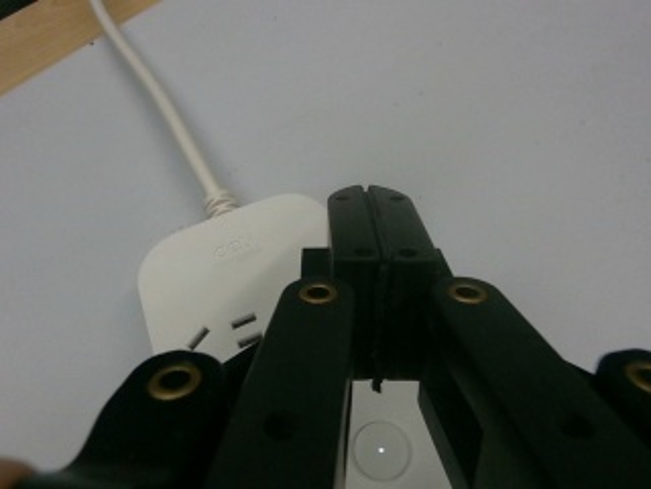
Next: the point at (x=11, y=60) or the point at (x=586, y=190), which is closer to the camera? point at (x=586, y=190)
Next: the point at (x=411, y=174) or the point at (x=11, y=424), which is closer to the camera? point at (x=11, y=424)
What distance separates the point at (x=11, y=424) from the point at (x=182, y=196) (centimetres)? 10.6
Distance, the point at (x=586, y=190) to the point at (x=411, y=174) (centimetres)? 7.6
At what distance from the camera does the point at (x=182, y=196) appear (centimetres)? 19.9
